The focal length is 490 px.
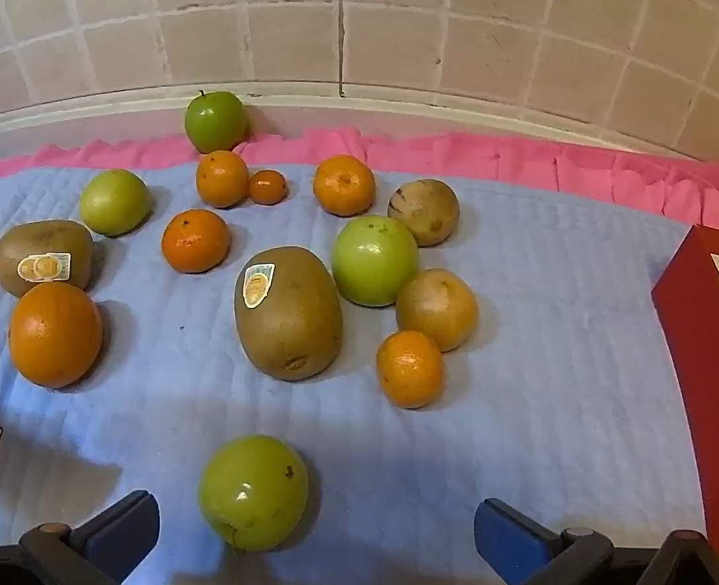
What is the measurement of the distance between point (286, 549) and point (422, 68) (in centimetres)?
35.2

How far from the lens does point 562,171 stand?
1.212 feet

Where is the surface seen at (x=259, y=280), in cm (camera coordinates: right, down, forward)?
(-4.7, -0.6, 23.1)

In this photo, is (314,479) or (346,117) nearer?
(314,479)

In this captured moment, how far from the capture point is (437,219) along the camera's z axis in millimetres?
295

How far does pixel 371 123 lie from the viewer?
1.292 feet

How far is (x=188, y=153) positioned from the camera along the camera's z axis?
1.215ft

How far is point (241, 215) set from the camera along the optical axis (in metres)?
0.32

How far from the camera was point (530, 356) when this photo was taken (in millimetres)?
265

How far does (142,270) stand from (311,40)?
221 mm

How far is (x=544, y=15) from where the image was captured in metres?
0.31

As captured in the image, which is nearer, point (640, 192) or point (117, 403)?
point (117, 403)

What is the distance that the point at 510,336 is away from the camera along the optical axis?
0.894ft

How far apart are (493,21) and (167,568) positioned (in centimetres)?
40.7

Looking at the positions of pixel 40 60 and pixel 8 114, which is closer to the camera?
pixel 40 60

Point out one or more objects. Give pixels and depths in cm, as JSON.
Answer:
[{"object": "light blue quilted mat", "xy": [548, 376], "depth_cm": 25.7}, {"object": "green apple", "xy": [253, 492], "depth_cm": 17.5}, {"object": "large orange", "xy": [55, 334], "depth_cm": 21.6}, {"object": "kiwi", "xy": [43, 258], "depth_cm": 24.7}]

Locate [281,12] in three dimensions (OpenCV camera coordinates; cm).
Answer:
(-5.4, -22.0, 33.5)

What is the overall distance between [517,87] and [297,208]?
20.9cm
